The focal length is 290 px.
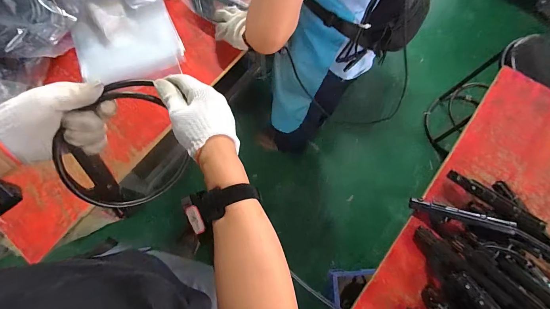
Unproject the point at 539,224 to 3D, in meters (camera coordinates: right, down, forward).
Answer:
(0.537, 0.142, 0.588)

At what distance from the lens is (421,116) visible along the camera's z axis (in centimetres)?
159.5

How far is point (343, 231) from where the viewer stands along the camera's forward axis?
58.83 inches

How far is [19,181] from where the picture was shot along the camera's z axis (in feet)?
2.369

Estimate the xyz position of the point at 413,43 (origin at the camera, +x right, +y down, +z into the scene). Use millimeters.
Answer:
(859, -692, 1797)

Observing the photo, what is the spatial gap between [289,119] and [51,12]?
0.714 metres

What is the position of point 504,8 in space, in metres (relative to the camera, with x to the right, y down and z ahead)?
(1.328, -0.848, 1.673)

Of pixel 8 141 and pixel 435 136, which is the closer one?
pixel 8 141

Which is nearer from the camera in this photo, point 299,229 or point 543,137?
point 543,137

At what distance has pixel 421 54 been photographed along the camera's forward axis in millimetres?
1766

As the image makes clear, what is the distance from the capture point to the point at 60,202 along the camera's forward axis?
726mm

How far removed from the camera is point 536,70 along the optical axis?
3.540ft

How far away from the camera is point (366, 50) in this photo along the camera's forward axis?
64.0 cm

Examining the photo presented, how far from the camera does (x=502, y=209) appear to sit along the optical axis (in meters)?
0.616

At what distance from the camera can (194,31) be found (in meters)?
0.852

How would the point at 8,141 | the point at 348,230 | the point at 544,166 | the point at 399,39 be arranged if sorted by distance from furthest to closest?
1. the point at 348,230
2. the point at 544,166
3. the point at 399,39
4. the point at 8,141

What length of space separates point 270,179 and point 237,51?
0.979 metres

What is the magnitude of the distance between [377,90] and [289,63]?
0.983 metres

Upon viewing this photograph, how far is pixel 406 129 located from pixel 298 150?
60.7cm

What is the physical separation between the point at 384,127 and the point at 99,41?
1.401 metres

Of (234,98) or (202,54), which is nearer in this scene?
(202,54)

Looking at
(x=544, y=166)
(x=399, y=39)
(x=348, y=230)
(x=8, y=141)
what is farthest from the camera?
(x=348, y=230)

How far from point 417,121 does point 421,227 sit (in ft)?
3.581
